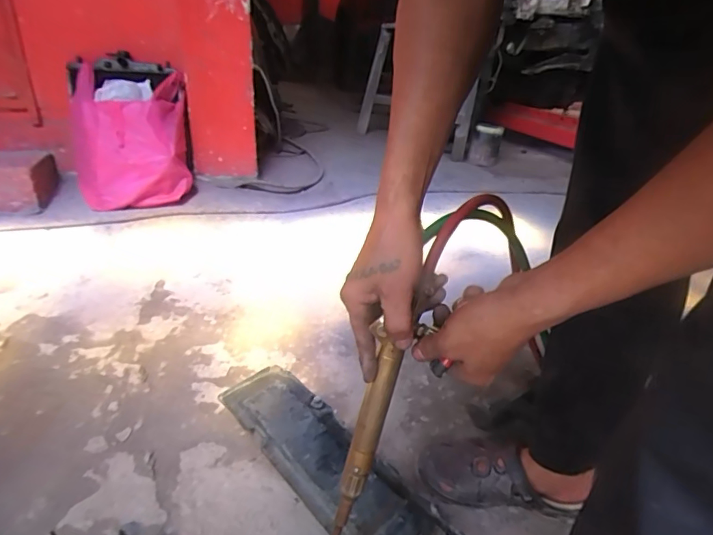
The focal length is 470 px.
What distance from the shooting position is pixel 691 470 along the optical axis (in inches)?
13.19

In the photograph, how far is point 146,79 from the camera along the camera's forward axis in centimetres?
163.0

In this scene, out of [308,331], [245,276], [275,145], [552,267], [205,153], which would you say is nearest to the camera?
[552,267]

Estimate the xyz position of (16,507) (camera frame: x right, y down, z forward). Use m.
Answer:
(-0.477, 0.337, 0.656)

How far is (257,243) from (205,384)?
0.70 m

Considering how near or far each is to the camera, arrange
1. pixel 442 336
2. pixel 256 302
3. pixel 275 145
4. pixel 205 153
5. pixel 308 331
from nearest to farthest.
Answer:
pixel 442 336
pixel 308 331
pixel 256 302
pixel 205 153
pixel 275 145

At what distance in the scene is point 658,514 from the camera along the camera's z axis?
0.36 meters

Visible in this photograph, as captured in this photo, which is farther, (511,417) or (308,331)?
(308,331)

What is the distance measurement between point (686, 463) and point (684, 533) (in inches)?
2.32

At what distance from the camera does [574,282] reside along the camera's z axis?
1.019ft

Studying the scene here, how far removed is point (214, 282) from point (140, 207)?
20.26 inches

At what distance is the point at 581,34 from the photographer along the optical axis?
2077 millimetres

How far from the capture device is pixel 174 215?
1.60 m

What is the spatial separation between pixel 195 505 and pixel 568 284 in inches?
24.77

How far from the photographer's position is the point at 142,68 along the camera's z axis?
1.66 metres

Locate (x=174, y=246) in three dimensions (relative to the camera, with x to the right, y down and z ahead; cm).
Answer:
(-55.7, -6.5, 142.6)

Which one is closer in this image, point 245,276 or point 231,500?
point 231,500

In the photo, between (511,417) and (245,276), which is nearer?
(511,417)

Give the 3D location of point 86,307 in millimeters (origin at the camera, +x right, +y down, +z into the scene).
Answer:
(-657, 97, 1136)

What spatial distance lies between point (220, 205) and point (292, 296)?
660 mm

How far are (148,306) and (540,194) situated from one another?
1.76 m

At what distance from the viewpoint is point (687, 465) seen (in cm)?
33.9

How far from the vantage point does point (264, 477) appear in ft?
2.43
